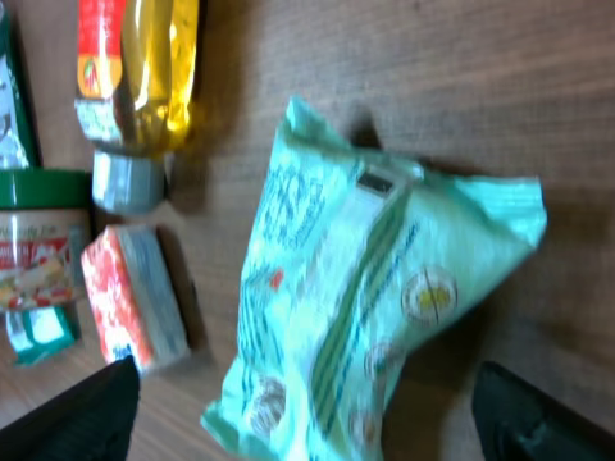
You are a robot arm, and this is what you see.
Question: Say whether the teal packet @ [388, 241] is less than 6 cm from the pincer tips.
Answer: Yes.

Question: How far ahead of your fingertips is the bottle @ [137, 32], counting only the way the gripper faces? Reply in plain English.
Answer: About 10.4 cm along the axis.

Question: The bottle @ [137, 32] is on the left or the right of the end effector? Reply in plain English.
Answer: Hmm, left.

Question: How much should the hand move up or down, in its own frame, to line up with the bottle @ [137, 32]? Reply in plain English.
Answer: 7.4 cm up relative to the gripper axis.

